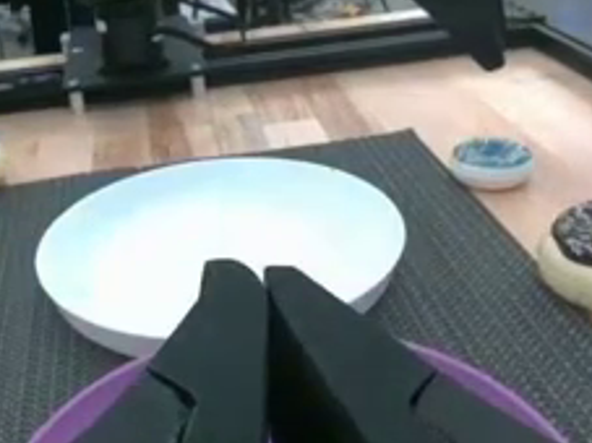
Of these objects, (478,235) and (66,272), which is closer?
(66,272)

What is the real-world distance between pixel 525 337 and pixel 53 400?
0.706 ft

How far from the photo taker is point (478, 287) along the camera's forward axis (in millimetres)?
443

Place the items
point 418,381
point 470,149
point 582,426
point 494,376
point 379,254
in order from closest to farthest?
point 418,381, point 582,426, point 494,376, point 379,254, point 470,149

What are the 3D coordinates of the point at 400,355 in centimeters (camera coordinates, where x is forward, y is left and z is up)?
(8.1, -0.9, -1.2)

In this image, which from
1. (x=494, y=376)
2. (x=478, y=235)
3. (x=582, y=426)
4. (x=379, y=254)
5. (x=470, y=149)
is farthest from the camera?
(x=470, y=149)

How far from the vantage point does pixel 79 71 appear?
2.416 feet

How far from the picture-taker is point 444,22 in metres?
0.47

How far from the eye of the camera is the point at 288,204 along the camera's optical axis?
51.6cm

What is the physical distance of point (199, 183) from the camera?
53.3 centimetres

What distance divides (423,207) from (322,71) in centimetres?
28.0

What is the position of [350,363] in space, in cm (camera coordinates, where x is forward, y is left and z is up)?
(7.9, -0.5, -1.3)

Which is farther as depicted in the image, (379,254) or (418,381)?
(379,254)

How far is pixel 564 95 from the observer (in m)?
0.68

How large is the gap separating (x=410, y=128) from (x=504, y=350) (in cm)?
26.8

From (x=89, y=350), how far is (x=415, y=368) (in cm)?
34.9

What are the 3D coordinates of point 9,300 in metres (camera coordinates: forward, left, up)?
(0.448, 0.156, -0.043)

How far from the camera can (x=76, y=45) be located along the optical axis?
2.599ft

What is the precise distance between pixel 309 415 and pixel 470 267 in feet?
1.28

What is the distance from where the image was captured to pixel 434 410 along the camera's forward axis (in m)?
0.07

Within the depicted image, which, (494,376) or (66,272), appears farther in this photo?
(66,272)

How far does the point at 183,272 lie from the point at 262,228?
0.06m

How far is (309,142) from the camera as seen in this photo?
0.62 metres
